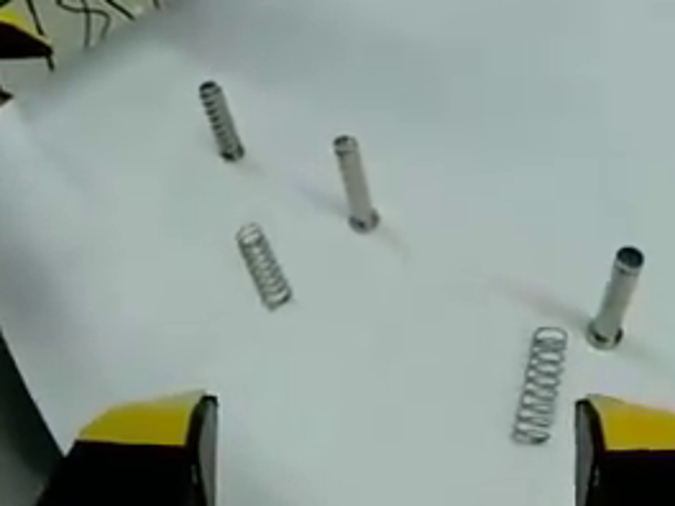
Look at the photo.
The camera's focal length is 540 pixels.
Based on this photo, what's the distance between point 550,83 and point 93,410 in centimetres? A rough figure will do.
36

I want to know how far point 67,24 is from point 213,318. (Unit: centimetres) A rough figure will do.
327

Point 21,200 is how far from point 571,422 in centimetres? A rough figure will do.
42

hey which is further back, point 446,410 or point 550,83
point 550,83

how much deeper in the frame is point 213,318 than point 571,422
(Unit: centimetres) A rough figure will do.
8

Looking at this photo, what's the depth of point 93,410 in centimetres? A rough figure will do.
26

